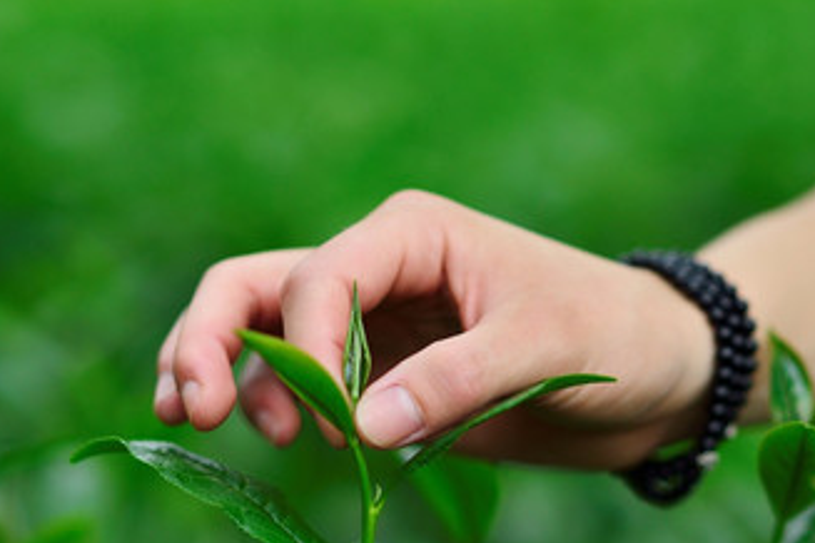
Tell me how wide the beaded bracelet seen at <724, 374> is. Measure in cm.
7.0cm
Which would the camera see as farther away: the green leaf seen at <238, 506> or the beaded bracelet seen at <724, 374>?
the beaded bracelet
